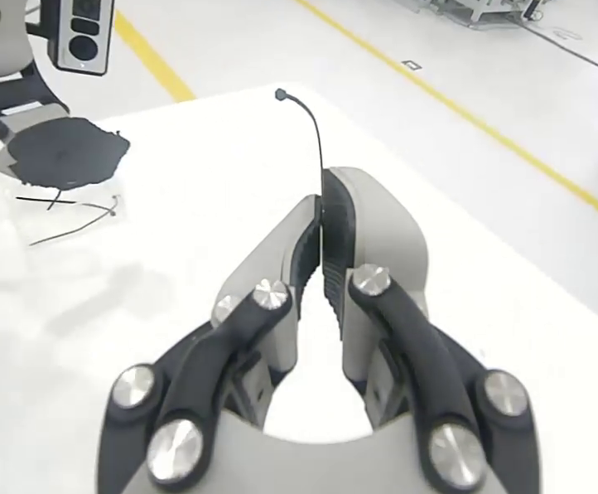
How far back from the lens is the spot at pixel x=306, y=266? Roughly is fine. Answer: 11cm.
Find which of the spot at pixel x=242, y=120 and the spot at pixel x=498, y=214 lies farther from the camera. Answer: The spot at pixel x=498, y=214.
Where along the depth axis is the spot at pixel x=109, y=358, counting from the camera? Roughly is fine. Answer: 33cm.
